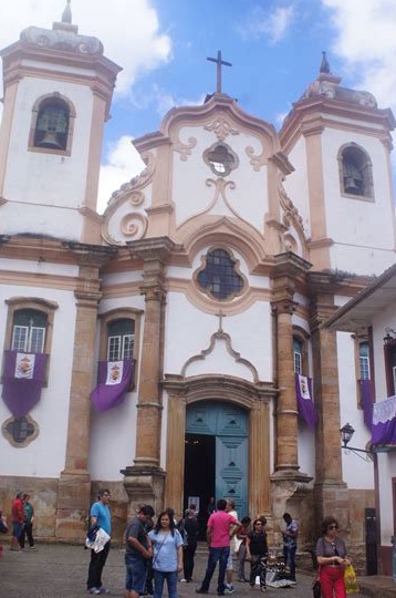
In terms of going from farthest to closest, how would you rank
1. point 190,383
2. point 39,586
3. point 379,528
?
point 190,383, point 379,528, point 39,586

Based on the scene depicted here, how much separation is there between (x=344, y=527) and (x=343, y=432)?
413 cm

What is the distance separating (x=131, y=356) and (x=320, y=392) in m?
5.99

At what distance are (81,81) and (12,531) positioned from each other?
14.7 m

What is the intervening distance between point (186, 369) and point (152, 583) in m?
9.50

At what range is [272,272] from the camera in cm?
2244

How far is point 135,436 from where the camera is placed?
66.6 ft

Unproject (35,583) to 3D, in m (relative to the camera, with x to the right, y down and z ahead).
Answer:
(-2.76, 4.83, 12.30)

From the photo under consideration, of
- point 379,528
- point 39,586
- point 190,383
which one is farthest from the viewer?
point 190,383

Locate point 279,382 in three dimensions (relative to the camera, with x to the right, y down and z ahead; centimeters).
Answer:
(239, 246, 2130)

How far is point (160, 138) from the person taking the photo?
23.2 m

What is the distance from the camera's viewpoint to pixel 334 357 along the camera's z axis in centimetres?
2279

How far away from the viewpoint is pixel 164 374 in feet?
67.5

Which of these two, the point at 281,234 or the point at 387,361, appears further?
the point at 281,234

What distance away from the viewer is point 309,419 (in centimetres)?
2162

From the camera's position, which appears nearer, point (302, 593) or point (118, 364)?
point (302, 593)

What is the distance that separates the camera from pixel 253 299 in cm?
2214

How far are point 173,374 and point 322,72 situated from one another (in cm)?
1541

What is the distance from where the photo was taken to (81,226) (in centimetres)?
2259

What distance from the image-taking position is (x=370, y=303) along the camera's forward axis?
16117 mm

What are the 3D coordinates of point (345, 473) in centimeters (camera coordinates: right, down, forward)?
(447, 527, 2190)

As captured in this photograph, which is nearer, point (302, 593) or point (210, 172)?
point (302, 593)

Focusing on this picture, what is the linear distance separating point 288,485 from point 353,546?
320 centimetres
